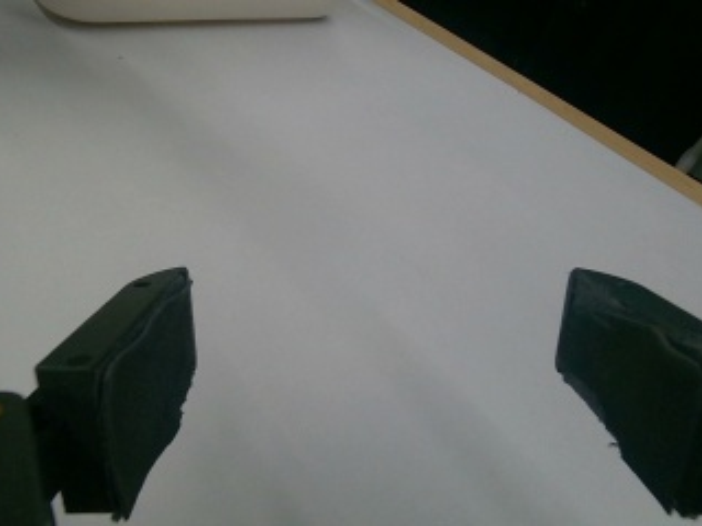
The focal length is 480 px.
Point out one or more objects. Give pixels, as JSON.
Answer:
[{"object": "white bin", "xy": [183, 7]}]

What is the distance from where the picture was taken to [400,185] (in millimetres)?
273

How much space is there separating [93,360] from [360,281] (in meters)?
0.155

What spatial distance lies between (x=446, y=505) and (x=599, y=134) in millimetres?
403

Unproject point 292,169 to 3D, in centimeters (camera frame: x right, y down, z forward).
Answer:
(-3.2, -5.0, 25.7)

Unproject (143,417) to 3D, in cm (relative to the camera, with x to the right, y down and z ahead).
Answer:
(-3.2, 2.4, 7.3)

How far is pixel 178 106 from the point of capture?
0.272m

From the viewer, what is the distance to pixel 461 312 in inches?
8.51

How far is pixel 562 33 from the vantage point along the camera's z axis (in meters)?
1.398

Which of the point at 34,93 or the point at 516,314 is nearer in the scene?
the point at 516,314

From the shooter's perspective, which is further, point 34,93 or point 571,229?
point 571,229

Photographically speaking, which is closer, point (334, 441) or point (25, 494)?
point (25, 494)

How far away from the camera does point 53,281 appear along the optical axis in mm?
171

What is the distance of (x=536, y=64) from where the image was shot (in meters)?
1.437

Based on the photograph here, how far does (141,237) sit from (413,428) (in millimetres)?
132

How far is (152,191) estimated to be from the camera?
217 millimetres

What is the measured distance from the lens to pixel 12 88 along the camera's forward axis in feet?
0.803

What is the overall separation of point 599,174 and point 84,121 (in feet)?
1.099
